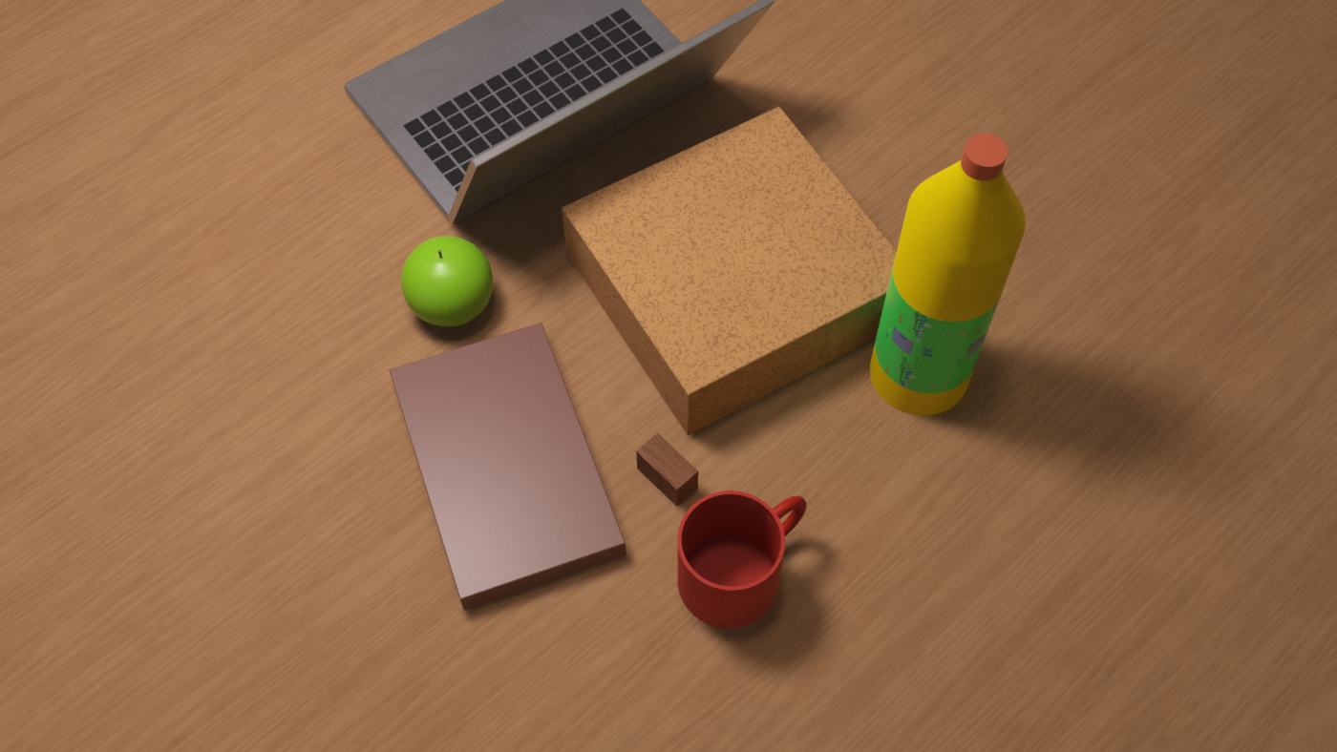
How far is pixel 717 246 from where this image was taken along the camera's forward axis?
4.014ft

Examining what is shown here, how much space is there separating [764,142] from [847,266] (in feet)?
0.501

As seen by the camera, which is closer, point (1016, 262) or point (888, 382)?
point (888, 382)

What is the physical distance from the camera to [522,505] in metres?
1.155

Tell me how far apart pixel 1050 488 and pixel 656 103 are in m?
0.520

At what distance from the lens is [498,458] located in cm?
117.7

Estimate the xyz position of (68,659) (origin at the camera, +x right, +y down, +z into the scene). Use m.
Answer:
(-0.479, 0.227, 1.118)

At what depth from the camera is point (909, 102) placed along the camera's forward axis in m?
1.399

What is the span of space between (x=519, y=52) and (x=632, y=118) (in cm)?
15.2

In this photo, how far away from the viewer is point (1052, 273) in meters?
1.297

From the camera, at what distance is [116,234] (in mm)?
1325

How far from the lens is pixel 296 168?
136.3 cm

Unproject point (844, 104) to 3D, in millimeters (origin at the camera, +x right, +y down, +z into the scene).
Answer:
(176, -271, 1399)

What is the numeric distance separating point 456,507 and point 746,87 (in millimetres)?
538

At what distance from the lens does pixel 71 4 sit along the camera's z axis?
147.2cm

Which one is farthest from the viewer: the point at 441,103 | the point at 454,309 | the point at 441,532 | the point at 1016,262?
the point at 441,103

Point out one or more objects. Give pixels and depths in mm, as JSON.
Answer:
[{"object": "box", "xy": [505, 466], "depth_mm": 1173}]

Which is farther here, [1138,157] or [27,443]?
[1138,157]
